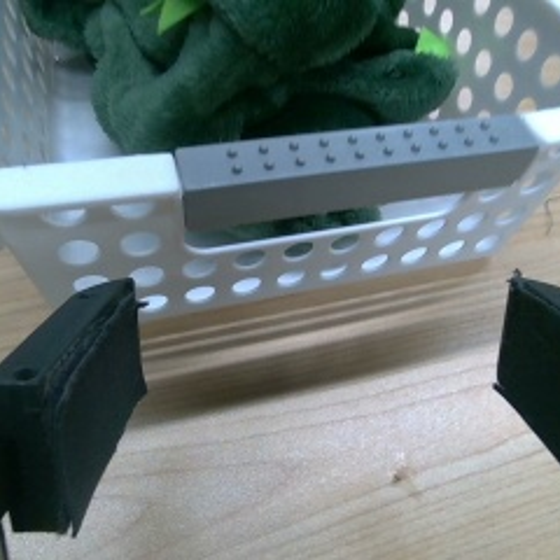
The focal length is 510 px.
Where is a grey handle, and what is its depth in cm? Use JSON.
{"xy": [358, 169], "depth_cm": 10.2}
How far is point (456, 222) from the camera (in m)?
0.153
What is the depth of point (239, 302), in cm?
16.2
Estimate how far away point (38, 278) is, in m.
0.121
